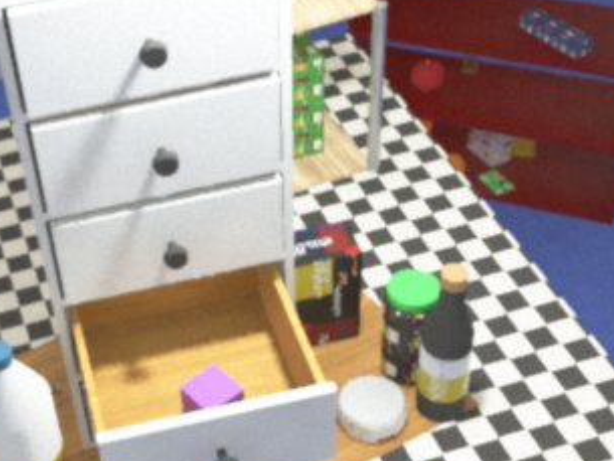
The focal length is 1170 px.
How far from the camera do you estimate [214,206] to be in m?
1.236

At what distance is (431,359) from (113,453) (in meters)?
0.432

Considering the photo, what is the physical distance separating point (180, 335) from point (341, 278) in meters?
0.231

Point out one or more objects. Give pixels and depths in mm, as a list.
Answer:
- bottle (445,351): 1397 mm

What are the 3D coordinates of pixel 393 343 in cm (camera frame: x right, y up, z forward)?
(10.6, -14.0, 148.3)

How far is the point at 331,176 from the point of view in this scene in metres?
1.835

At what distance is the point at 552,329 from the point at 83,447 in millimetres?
636

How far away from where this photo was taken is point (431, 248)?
1.722 meters

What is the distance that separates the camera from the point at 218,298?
1447mm

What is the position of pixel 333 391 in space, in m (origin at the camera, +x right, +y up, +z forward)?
(0.026, -0.163, 1.194)

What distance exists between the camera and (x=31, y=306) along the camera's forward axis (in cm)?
163.4

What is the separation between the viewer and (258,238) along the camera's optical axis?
1.285 m

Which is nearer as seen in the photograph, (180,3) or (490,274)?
(180,3)

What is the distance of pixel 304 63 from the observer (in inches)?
69.03

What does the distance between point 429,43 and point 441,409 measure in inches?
62.40

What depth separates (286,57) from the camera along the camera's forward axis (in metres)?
1.156
